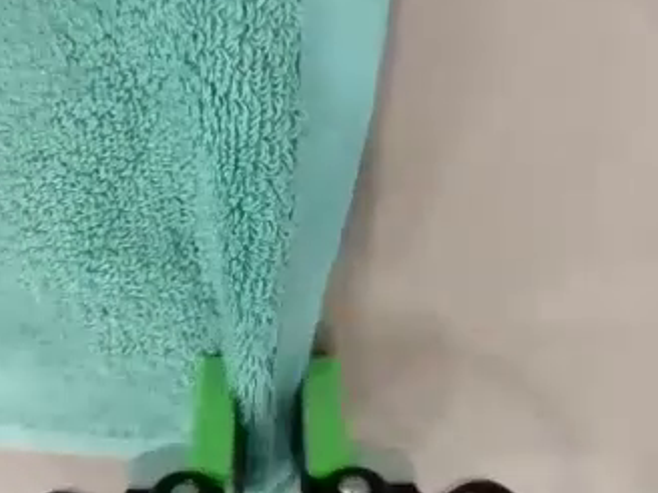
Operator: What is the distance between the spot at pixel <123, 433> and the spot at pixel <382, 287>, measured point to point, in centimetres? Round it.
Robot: 7 cm
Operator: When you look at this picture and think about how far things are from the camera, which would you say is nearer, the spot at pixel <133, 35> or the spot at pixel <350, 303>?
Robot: the spot at pixel <133, 35>
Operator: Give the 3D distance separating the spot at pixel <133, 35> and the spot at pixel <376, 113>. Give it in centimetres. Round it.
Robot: 5 cm
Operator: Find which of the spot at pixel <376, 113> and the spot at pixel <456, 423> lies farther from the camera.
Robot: the spot at pixel <456, 423>
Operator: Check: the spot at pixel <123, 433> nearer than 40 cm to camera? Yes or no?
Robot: yes
